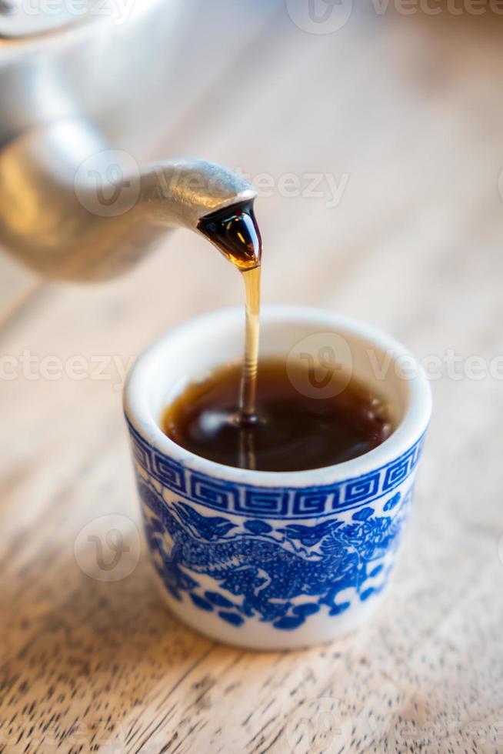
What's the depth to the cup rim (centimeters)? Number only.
19.8
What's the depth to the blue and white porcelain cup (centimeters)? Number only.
20.1
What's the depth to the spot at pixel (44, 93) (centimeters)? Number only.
24.9
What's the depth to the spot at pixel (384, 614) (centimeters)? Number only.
23.3
